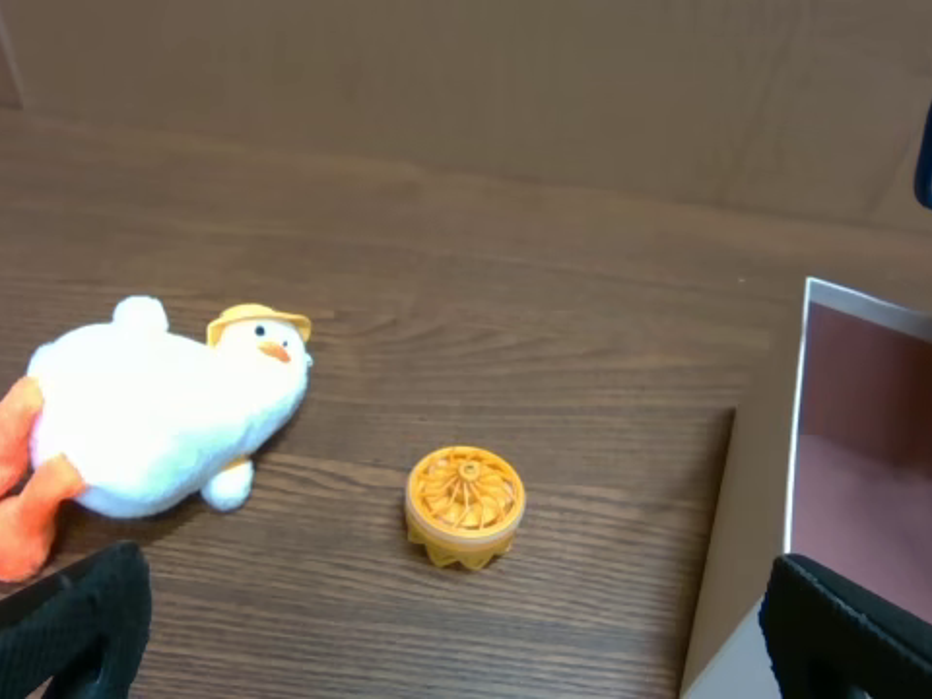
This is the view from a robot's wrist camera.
Suppose a robot drags the white plush duck a little to the right. Relative to the image, is that away from the centre or toward the centre? Answer: Toward the centre.
Going by the picture, should the white plush duck be shifted right or left to make it less off-centre? Answer: Right.
